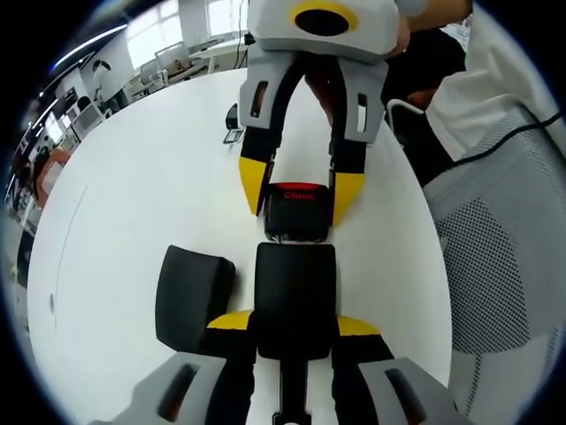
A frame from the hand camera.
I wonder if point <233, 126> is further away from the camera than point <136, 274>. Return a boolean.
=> true
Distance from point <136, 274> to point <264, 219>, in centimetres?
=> 13.4 centimeters
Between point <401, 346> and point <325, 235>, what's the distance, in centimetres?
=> 11.1 centimeters
